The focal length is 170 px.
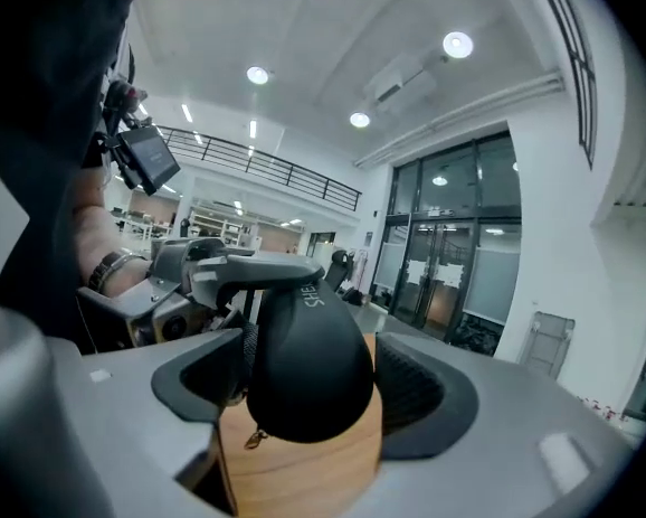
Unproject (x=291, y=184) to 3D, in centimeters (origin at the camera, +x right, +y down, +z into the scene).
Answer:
(-83.9, -202.2, 422.6)

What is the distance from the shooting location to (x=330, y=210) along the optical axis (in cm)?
471.7

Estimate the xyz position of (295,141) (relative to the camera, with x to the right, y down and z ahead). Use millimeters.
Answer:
(-719, -3297, 4073)

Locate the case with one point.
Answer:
(305,339)

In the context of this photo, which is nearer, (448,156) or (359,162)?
(448,156)

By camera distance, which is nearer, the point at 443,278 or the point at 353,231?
the point at 443,278

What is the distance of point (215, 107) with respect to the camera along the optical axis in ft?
9.088

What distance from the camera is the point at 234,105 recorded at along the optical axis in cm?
290.0

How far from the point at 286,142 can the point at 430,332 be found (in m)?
5.719

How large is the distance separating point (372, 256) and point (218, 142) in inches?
200.88

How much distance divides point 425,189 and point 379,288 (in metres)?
2.743

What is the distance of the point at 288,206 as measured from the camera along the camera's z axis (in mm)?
4397

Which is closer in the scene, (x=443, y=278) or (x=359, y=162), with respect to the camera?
(x=443, y=278)

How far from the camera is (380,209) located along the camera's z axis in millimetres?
4391

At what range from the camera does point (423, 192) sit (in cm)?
364.3

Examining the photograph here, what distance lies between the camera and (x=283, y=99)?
2.998 meters

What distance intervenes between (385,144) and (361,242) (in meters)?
2.884

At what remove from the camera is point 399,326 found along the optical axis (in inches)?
132.88
